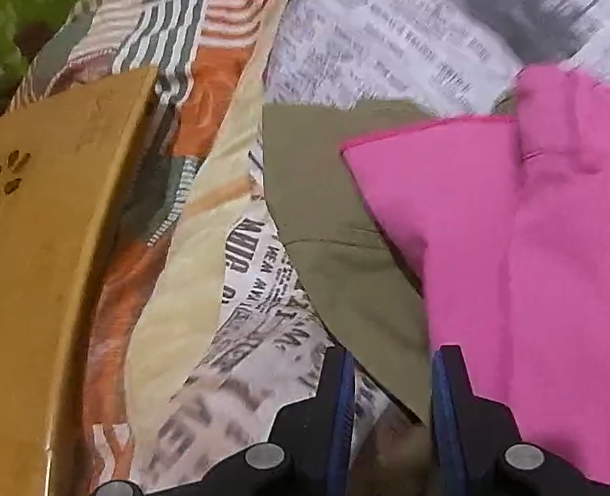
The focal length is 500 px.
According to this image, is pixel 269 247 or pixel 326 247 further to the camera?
pixel 269 247

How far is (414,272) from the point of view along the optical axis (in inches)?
7.52

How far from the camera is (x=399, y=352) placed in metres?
0.17

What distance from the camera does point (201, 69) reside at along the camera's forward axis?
527 mm

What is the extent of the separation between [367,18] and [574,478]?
30.3cm

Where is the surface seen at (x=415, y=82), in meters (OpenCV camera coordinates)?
(0.062, -0.095, 0.268)

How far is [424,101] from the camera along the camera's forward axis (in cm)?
26.1

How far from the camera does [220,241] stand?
27.2cm

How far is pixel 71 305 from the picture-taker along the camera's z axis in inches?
12.47

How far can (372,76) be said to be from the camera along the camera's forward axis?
0.919 ft

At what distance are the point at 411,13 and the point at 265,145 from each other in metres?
0.16

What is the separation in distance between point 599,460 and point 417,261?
0.298 ft

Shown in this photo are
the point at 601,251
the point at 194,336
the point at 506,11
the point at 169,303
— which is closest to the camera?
the point at 601,251

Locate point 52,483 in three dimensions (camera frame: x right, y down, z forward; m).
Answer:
(-0.161, 0.142, 0.252)

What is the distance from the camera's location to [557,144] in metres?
0.16

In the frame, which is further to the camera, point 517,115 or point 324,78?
point 324,78

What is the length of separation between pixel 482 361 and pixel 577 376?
0.03m

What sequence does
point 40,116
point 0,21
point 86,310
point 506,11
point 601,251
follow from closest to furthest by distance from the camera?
point 601,251
point 506,11
point 86,310
point 40,116
point 0,21

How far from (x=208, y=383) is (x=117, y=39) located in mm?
559

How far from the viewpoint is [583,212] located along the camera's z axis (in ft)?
0.47

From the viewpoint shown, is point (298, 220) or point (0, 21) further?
point (0, 21)

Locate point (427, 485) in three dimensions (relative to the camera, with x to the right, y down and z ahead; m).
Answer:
(0.041, 0.087, 0.162)

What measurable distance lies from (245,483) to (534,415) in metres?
0.09
